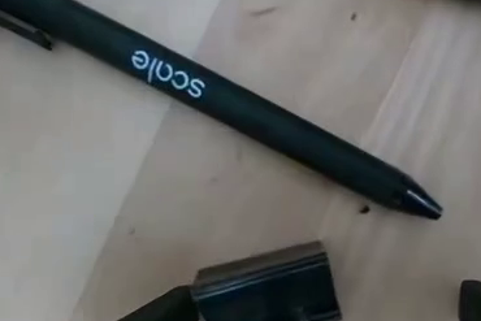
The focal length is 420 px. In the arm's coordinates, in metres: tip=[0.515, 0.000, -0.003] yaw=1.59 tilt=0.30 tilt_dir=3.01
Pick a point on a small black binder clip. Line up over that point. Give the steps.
Small black binder clip: pixel (261, 294)
Spot straight below the gripper: (323, 297)
Gap right in the picture: about -0.016 m
Gap up in the picture: about 0.004 m
Picture right, in the arm's axes = (cos(yaw), sin(yaw)) = (cos(1.59), sin(1.59)) = (-0.019, 1.000)
Picture up, in the arm's axes = (-sin(yaw), cos(yaw)) = (-1.000, -0.019)
Move = gap right * picture right + gap up * picture up = -0.016 * (-0.019, 1.000) + 0.004 * (-1.000, -0.019) = (-0.004, -0.016) m
Goal = tip + move = (0.515, 0.000) + (-0.004, -0.016) = (0.511, -0.016) m
Length of the move = sqrt((-0.004)^2 + (-0.016)^2) = 0.016 m
Lined up before moving (within 0.02 m)? 0.016 < 0.02, so yes
